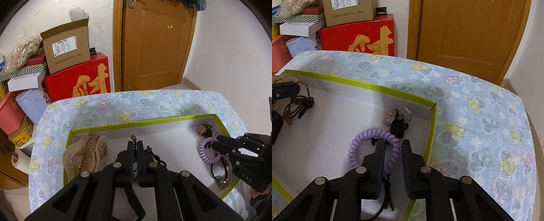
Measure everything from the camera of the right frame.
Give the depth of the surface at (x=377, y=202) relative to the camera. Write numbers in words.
Ten centimetres

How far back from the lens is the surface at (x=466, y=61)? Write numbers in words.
Eighty-eight centimetres

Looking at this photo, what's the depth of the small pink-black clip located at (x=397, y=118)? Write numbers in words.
Fourteen centimetres

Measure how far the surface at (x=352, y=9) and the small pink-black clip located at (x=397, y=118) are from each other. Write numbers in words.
Sixty-three centimetres

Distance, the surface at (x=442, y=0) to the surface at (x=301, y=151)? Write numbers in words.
Eighty-five centimetres

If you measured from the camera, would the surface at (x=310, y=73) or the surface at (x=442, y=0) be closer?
The surface at (x=310, y=73)

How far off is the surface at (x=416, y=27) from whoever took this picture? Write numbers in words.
Seventy centimetres

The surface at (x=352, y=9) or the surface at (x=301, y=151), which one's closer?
The surface at (x=301, y=151)

